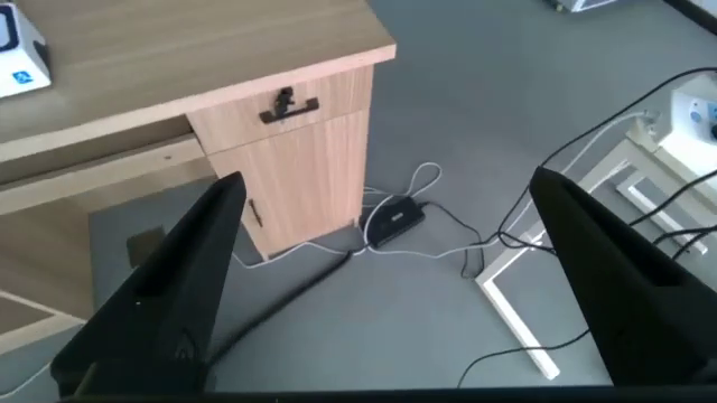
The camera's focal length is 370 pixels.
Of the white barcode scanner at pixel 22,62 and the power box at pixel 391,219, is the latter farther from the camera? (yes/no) Yes.
